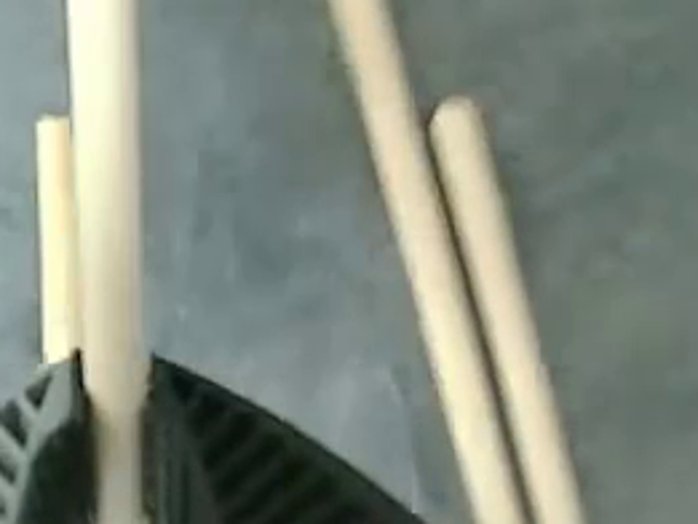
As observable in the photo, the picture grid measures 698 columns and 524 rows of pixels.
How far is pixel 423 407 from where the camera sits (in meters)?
0.17

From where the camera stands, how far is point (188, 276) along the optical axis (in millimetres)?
166

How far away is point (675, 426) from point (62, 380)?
97mm

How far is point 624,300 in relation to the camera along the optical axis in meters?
0.17

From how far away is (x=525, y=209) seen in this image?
170mm

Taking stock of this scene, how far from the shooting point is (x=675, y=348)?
0.583ft

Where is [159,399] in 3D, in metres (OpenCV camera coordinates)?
(-0.019, 0.014, 0.122)

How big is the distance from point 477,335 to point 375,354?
0.046 feet

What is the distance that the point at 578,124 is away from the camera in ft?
0.55

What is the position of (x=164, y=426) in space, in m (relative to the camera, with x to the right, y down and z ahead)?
(-0.018, 0.016, 0.119)

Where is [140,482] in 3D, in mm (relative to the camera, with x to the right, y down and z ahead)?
(-22, 23, 127)

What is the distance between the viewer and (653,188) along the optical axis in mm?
172

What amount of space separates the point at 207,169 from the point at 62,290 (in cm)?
2.6

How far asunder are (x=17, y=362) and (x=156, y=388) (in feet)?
0.16

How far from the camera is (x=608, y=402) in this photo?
178 mm

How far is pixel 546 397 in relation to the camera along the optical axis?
17.5 centimetres

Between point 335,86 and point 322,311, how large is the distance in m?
0.03
